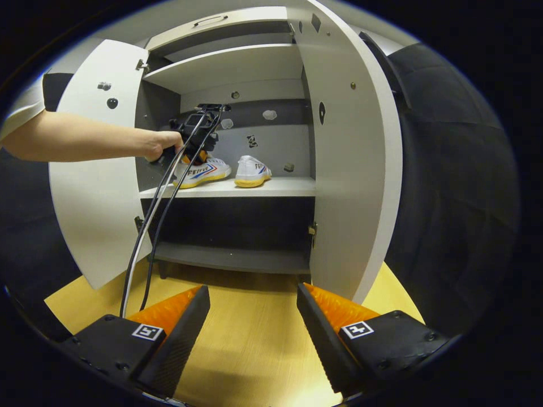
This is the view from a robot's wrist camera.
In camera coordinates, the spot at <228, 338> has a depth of 0.280m.
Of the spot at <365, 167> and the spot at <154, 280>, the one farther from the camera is the spot at <154, 280>.
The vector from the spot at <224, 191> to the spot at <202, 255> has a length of 0.213m.
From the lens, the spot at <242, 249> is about 0.481m away.
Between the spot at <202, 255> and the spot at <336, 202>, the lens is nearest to the spot at <336, 202>.
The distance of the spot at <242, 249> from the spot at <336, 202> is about 0.340m.
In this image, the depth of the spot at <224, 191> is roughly 0.375m.
